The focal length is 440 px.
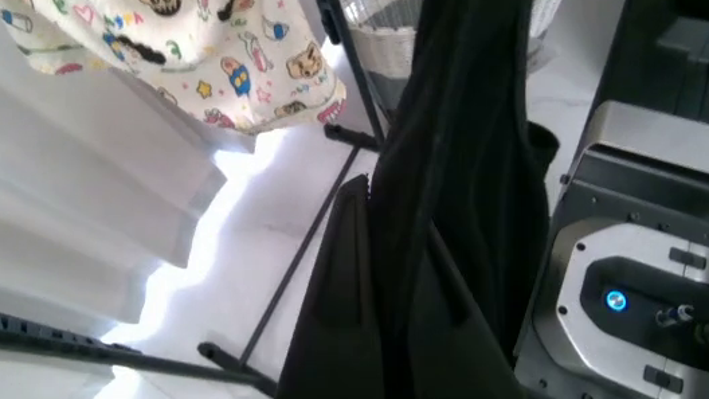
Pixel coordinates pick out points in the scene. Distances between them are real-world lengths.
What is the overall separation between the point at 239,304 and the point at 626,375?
1011 mm

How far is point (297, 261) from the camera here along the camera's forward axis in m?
1.21

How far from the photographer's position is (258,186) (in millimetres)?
1348

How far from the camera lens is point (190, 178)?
1255 mm

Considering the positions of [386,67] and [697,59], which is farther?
[386,67]

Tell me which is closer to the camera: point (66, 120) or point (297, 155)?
point (66, 120)

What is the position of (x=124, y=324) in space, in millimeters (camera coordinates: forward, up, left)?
(1146, -338, 623)

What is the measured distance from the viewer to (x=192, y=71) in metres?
0.56

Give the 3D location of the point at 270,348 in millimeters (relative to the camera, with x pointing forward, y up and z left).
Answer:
(1122, -386, 219)

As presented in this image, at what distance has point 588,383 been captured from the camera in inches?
13.98

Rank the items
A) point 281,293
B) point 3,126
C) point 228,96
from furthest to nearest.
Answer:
point 281,293 > point 3,126 > point 228,96

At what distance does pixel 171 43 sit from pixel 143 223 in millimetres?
748

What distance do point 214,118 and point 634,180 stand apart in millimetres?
529

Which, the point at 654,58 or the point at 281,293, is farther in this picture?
the point at 281,293

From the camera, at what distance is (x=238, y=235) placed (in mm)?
1286

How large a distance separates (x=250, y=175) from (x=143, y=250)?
39.2 centimetres

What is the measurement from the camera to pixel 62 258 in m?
0.98

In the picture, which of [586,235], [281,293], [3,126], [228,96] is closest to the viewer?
[586,235]

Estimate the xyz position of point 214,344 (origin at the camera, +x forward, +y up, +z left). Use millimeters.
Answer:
(1142, -385, 374)

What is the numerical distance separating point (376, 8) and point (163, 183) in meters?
0.73

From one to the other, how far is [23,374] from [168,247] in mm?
428

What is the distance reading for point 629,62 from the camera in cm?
46.8

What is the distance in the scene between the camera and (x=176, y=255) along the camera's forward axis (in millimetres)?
1220
